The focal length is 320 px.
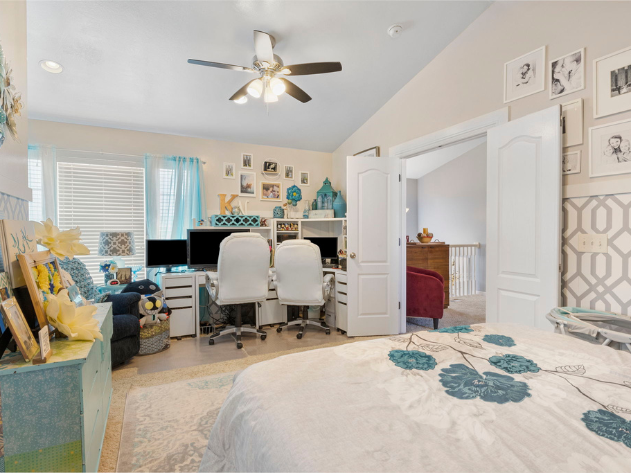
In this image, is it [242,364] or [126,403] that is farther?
[242,364]

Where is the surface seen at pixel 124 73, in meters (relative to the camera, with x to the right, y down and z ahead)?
(-1.76, -1.50, 3.00)

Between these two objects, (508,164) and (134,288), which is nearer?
(508,164)

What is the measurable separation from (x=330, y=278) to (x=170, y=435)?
235 cm

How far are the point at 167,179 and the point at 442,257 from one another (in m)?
4.06

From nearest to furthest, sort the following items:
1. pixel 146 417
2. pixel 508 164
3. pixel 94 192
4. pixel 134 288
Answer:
pixel 146 417 < pixel 508 164 < pixel 134 288 < pixel 94 192

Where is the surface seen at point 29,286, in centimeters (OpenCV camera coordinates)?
(-101, 18, 115)

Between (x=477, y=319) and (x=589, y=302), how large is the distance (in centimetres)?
232

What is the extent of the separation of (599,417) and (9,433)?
1616mm

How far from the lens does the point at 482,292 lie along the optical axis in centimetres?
610

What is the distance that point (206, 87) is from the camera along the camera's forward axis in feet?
10.9

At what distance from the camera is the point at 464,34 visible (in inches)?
115

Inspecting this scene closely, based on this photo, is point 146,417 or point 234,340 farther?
point 234,340

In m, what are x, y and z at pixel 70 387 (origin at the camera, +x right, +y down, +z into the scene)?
(-0.80, 0.50, 1.07)

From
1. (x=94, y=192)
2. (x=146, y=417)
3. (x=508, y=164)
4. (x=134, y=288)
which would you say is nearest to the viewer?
(x=146, y=417)

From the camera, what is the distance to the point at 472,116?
285 centimetres

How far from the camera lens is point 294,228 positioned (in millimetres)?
4734

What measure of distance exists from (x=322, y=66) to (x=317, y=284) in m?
2.16

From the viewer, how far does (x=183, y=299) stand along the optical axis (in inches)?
143

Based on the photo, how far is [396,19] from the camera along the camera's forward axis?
2.70 meters

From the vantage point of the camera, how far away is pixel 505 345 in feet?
3.98

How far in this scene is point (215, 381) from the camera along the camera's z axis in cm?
249

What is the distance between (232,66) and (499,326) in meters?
2.49
